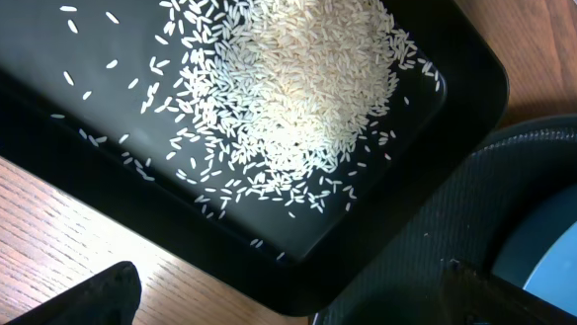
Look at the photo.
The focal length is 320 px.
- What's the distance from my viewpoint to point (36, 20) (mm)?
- Looks like 157 millimeters.
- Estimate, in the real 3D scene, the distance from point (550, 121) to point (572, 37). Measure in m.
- Looks like 0.060 meters.
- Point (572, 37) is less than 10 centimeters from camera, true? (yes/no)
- no
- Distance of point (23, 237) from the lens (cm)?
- About 19.0 centimeters.
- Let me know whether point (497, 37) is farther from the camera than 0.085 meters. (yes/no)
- yes
